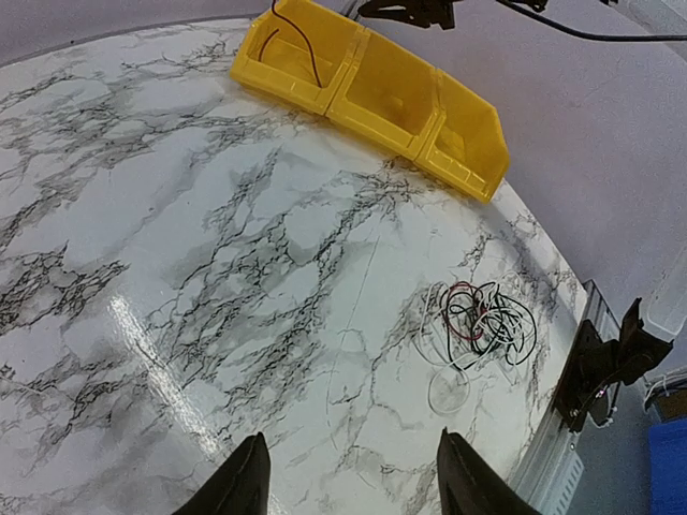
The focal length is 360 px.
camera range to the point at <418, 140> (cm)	40.6
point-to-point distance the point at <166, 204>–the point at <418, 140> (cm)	28.5
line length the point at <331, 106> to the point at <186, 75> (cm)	17.8
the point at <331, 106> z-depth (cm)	37.7
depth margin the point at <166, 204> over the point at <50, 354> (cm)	9.2
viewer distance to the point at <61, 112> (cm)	26.2
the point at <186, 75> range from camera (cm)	35.5
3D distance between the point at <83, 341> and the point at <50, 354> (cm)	2.7
